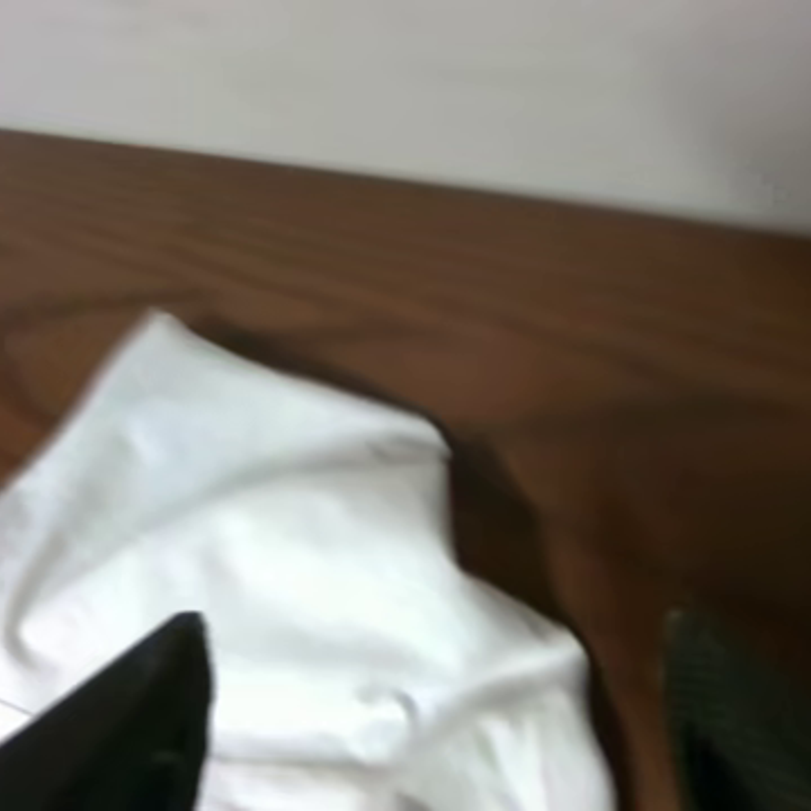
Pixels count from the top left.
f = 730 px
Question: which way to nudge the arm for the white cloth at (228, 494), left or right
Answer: left

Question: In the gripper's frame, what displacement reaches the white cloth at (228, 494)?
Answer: left by 60 mm, then down by 43 mm, then forward by 113 mm

